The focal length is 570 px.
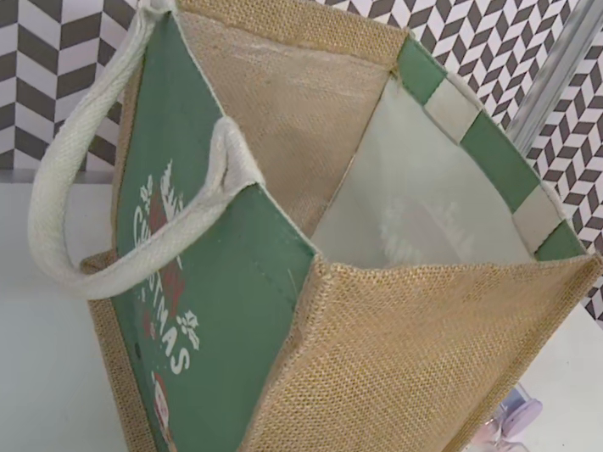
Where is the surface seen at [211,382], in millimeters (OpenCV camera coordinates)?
(-38, 70, 283)

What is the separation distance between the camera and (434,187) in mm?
411

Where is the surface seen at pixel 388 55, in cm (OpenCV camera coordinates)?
(6.6, -11.5, 41.8)

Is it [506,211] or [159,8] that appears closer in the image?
[159,8]

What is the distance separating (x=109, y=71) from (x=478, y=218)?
22.9 centimetres

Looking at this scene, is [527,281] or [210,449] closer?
[527,281]

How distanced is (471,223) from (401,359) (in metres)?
0.162

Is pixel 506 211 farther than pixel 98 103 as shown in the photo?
Yes

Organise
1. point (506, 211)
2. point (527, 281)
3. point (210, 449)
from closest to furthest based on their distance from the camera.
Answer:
point (527, 281) < point (210, 449) < point (506, 211)

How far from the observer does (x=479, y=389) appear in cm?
31.7

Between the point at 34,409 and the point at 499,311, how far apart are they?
284mm

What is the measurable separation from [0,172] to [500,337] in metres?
0.420

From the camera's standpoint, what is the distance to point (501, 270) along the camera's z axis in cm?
24.0

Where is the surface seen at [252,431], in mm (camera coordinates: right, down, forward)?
(-18, 82, 250)

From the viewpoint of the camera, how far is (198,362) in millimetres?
293

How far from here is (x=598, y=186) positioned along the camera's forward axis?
0.696 meters

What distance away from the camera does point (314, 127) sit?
17.12 inches

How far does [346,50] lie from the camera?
40.7 cm

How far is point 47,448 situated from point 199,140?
0.210 meters

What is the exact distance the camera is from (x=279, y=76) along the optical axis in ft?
1.305

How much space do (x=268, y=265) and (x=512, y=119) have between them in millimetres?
649

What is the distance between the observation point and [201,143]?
26.9 centimetres

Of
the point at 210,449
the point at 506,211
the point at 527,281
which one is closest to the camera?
the point at 527,281
